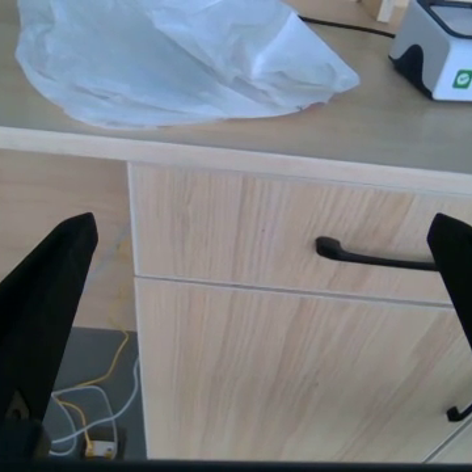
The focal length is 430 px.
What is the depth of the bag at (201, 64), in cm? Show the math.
Physical span ≈ 23.1 cm
Edges: (19, 64), (346, 64)
Apparent span = 346 − 19 = 327 px
Distance = focal length × physical span ÷ apparent span = 430 × 23.1 ÷ 327 = 30.4 cm
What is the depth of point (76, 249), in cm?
11.1
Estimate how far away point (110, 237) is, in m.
1.023
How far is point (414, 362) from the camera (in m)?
0.487
